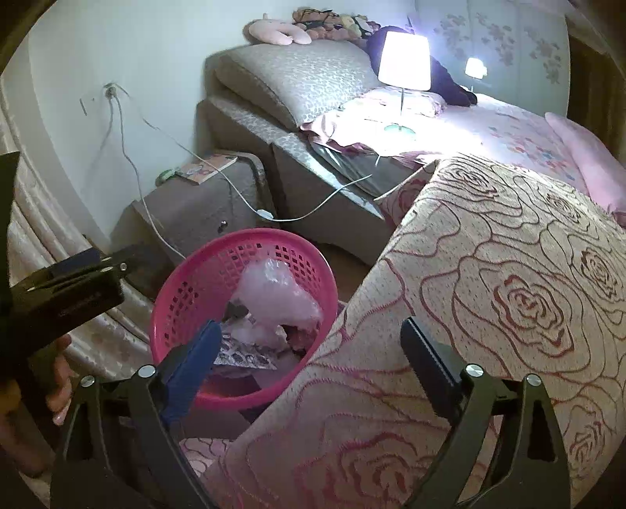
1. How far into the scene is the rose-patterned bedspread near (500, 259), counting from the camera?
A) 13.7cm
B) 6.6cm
A) 13.7cm
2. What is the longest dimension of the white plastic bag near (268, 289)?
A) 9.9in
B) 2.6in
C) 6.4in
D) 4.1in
D) 4.1in
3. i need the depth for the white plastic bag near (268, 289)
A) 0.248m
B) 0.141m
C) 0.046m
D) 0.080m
A) 0.248m
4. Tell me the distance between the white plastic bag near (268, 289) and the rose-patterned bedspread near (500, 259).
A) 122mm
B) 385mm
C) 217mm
C) 217mm
